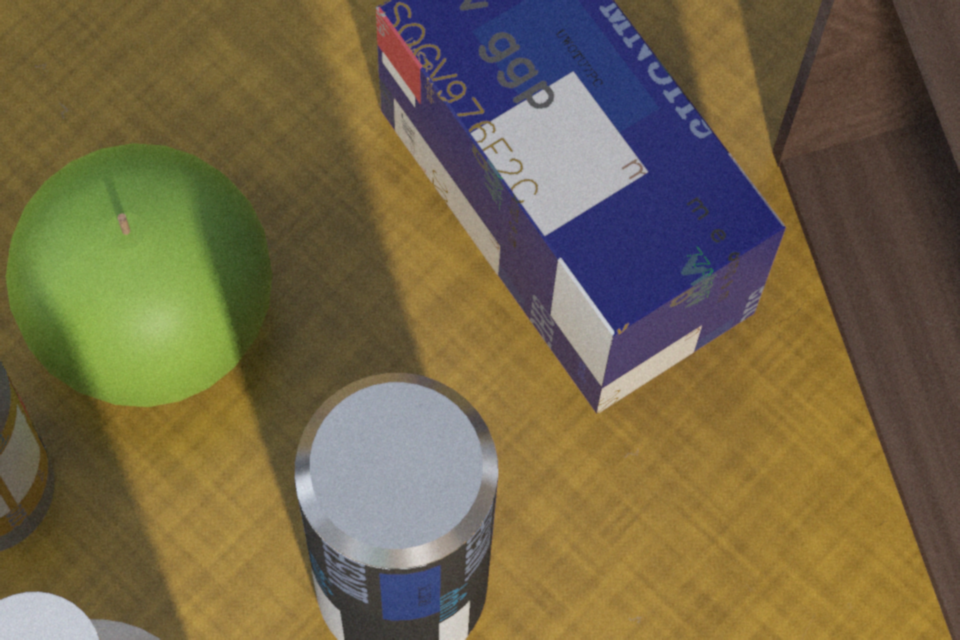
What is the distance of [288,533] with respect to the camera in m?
0.767

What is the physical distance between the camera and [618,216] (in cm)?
72.2

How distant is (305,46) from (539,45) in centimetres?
11.3

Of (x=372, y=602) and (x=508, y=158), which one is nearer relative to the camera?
(x=372, y=602)

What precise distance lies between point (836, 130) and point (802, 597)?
0.152 metres

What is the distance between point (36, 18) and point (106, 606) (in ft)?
0.670

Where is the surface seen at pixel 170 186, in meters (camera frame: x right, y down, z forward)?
(-0.092, -0.040, 0.729)

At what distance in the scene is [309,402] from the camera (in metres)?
0.782

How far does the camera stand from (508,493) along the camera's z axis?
0.773 m

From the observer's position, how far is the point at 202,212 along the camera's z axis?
72.9cm

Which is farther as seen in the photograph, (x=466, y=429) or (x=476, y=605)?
(x=476, y=605)

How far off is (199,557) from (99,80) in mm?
168

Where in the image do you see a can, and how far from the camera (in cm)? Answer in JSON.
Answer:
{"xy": [398, 509], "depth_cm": 63.2}

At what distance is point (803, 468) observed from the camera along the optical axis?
0.777m

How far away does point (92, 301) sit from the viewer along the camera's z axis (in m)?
0.718

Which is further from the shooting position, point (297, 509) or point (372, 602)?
point (297, 509)

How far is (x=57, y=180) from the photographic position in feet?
2.422

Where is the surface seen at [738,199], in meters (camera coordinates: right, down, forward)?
(0.076, -0.036, 0.725)
